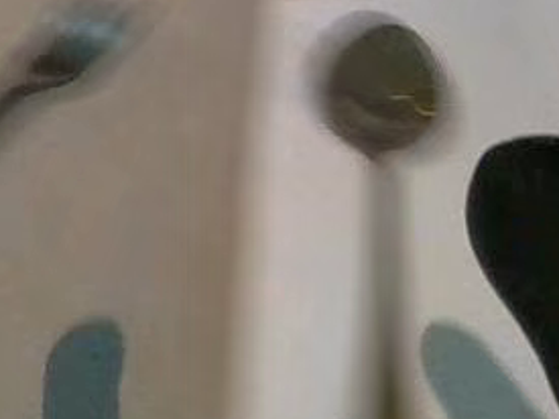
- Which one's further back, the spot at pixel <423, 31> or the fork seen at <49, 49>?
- the spot at pixel <423, 31>
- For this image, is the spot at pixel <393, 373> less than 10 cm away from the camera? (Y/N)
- N
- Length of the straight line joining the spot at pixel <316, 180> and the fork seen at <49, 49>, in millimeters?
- 97 mm
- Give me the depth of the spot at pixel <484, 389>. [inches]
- 7.4 in
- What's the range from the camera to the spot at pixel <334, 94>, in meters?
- 0.257 m
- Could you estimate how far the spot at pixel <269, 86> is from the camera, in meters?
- 0.260 m
